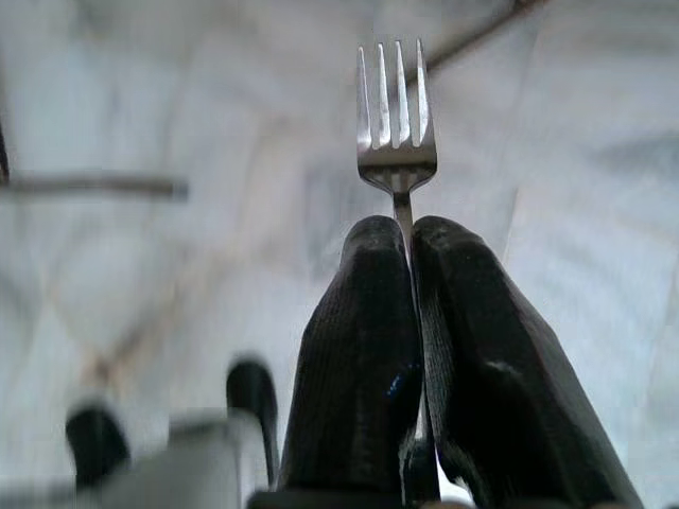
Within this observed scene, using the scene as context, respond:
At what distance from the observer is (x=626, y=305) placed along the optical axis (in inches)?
26.36

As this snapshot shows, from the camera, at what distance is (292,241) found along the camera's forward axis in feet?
2.271

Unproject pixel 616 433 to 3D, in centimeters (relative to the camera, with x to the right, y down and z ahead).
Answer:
(42.4, 28.3, 63.2)

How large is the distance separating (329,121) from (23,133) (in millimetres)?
581

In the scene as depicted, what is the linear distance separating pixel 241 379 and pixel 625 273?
63.1cm

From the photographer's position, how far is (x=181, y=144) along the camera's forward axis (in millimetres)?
759

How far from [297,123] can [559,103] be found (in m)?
0.496

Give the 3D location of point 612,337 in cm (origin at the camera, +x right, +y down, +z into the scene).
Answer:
(43.6, 14.5, 66.0)

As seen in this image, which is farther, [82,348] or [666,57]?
[666,57]

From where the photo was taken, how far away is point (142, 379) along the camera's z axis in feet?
2.126

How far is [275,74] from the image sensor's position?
0.810 metres

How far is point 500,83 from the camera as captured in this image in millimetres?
792

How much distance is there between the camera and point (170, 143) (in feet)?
2.502

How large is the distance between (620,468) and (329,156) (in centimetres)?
69.1

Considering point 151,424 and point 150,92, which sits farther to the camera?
point 150,92

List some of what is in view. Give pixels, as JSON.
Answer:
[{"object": "fork", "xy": [398, 164]}]

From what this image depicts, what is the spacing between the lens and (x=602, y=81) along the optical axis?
84.0cm

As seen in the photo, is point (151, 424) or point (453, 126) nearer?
point (151, 424)
